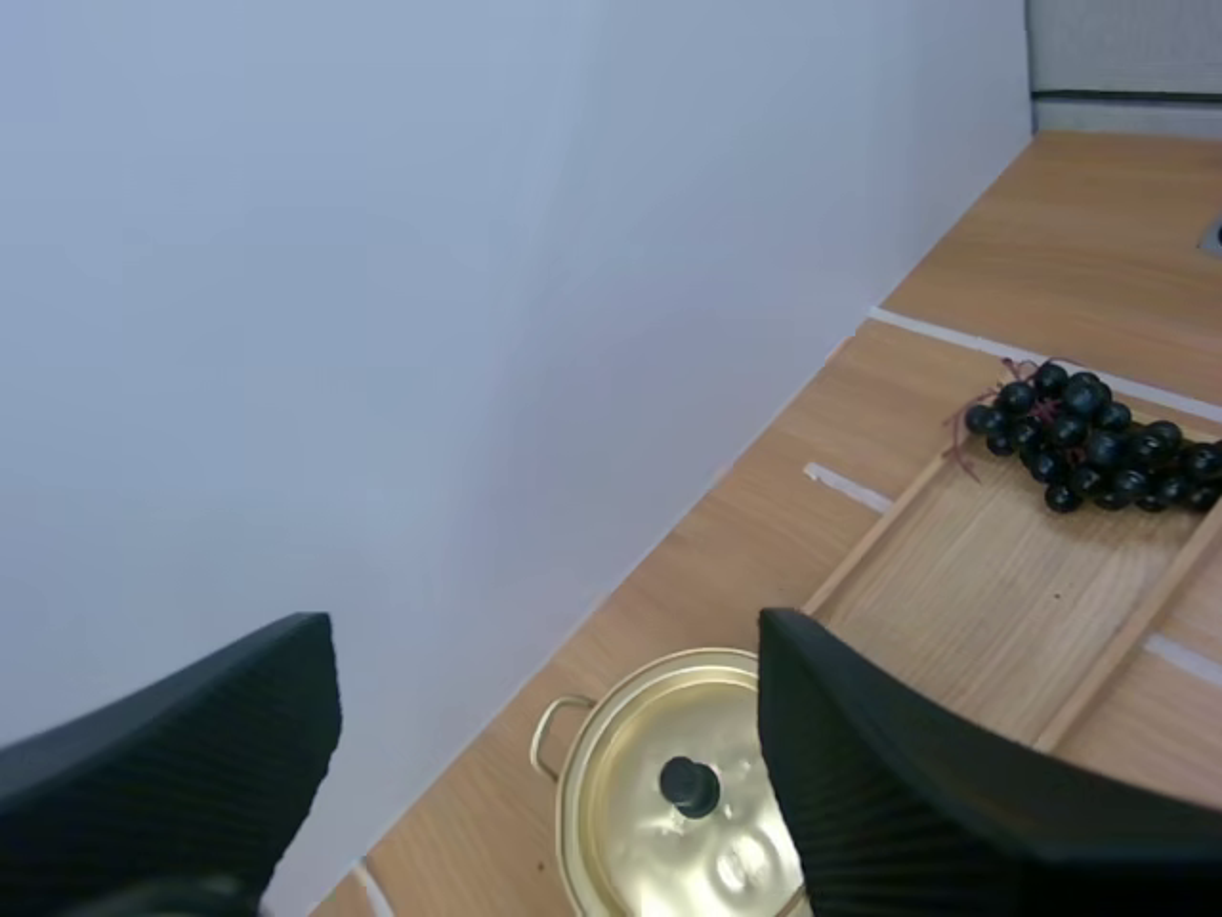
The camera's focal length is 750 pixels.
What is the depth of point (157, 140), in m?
0.304
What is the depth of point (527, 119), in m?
0.401
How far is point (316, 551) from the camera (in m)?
0.427
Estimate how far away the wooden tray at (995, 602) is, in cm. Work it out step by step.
True span ≈ 16.3 cm
Edges: (915, 482), (1134, 651)
Apparent span = sqrt((1134 - 915)^2 + (651 - 482)^2) = 277 px
Depth = focal length * true span / apparent span = 750 * 16.3 / 277 = 44.1 cm
